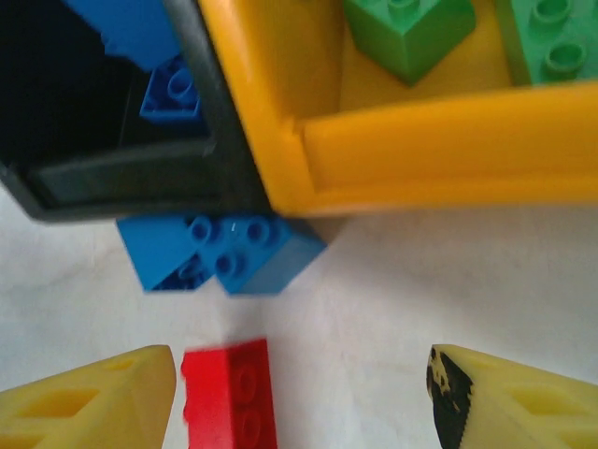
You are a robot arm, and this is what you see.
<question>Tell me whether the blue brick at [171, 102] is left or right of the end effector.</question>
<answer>The answer is left.</answer>
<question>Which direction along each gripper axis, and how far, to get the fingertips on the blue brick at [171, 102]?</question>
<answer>It's 53 mm left, 51 mm up and 92 mm forward in the gripper's frame.</answer>
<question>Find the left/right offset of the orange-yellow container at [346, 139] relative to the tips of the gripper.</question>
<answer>Roughly 12 mm right.</answer>
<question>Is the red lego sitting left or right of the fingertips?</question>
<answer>My answer: left.</answer>
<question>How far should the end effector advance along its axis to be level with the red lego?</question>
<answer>18 mm.</answer>
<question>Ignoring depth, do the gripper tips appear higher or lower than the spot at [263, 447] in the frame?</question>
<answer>In the frame, the gripper tips appear higher than the spot at [263, 447].</answer>
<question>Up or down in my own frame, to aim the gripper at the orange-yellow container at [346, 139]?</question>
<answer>Shift up.</answer>
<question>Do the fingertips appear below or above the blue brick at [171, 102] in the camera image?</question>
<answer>The fingertips appear below the blue brick at [171, 102] in the camera image.</answer>
